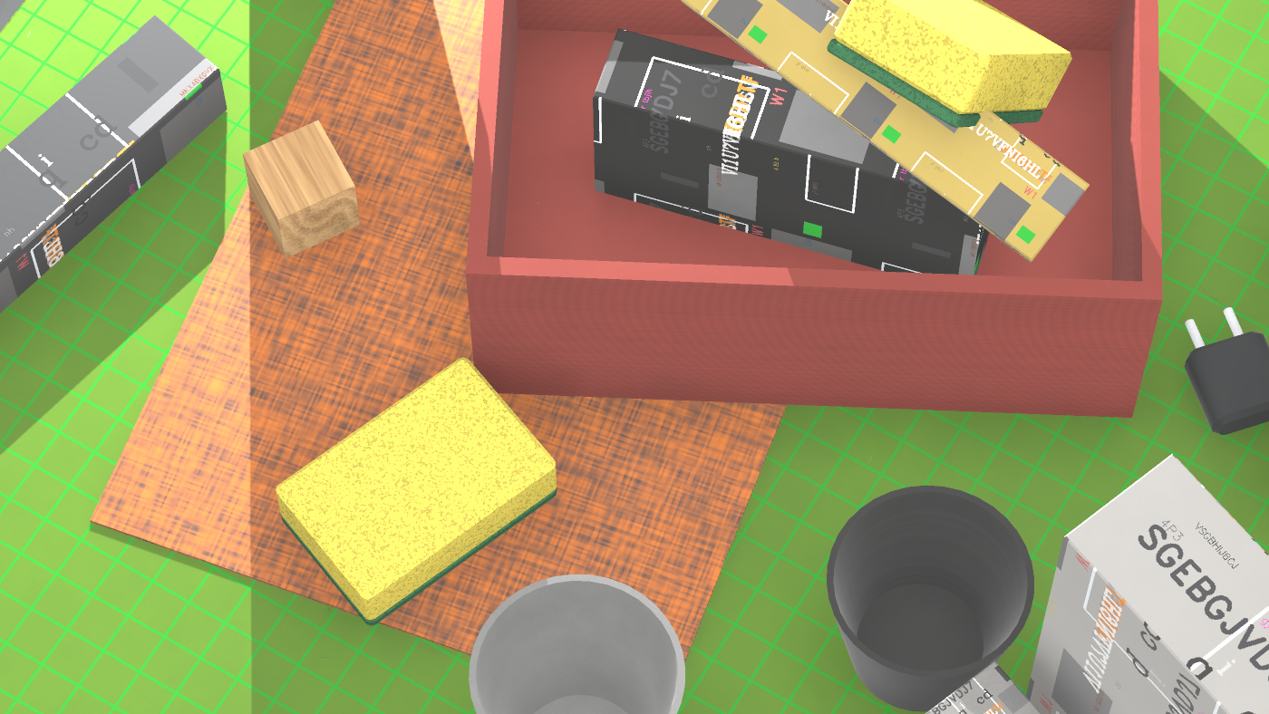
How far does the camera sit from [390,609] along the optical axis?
179.2 cm

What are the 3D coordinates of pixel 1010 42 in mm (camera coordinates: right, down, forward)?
(164, -138, 1762)

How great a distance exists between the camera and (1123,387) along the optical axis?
5.938 feet

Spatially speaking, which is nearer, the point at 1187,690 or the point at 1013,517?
the point at 1187,690

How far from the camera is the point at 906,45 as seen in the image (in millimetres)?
1728

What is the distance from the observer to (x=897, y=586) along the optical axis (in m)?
1.799

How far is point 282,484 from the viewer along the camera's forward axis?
5.867 ft

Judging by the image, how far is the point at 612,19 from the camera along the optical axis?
1.913 metres

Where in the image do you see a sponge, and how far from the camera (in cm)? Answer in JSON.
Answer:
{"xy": [417, 490], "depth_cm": 178.6}

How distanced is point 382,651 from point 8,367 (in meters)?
0.225

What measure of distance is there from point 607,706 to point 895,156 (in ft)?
0.895

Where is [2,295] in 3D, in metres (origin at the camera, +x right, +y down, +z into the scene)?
(-0.291, -0.028, 1.854)

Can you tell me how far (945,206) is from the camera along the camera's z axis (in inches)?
70.63

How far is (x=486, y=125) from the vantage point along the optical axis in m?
1.769

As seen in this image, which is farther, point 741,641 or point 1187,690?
point 741,641

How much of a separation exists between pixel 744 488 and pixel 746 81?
0.184m

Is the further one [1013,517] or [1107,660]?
[1013,517]

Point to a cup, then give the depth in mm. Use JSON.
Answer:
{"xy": [927, 592], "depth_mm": 1799}

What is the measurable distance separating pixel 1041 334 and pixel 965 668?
0.158m
